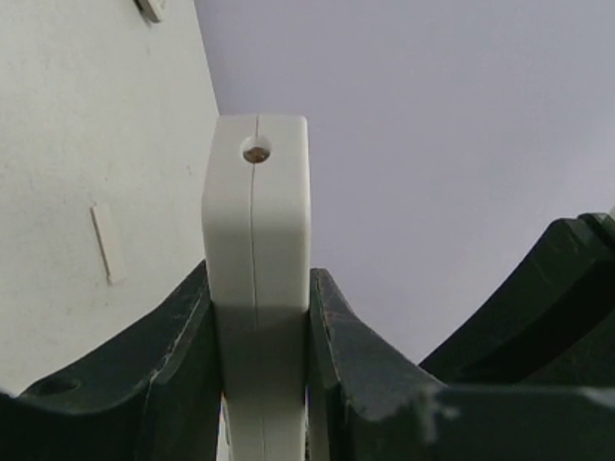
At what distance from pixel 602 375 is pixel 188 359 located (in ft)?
0.421

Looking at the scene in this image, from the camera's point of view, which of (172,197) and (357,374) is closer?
(357,374)

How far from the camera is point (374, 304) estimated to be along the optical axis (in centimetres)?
85.2

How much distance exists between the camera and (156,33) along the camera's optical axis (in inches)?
26.22

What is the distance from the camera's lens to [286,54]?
2.864ft

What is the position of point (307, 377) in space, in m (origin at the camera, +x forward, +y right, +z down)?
(0.130, 0.000, 0.032)

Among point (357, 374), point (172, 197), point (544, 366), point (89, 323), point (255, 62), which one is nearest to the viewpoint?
point (357, 374)

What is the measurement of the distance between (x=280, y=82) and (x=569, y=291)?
74.4 cm

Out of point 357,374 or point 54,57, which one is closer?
point 357,374

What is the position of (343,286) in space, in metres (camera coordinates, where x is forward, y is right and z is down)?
(0.859, 0.051, 0.082)

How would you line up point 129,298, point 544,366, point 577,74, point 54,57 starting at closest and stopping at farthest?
point 544,366 < point 54,57 < point 129,298 < point 577,74

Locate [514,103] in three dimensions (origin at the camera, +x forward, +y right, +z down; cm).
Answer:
(81.9, 29.0, -17.9)

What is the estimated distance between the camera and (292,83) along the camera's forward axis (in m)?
0.871

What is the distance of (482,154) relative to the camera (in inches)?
32.52

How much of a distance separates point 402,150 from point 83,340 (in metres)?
0.571

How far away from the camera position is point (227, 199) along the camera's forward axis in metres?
0.100

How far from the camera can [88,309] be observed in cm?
40.0

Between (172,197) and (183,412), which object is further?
(172,197)

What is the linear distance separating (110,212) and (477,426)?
45.9 cm

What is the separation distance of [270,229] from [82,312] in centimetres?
33.2

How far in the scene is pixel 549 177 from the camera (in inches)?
31.95

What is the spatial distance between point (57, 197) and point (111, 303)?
0.298ft

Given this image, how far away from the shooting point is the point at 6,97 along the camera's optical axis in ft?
1.181
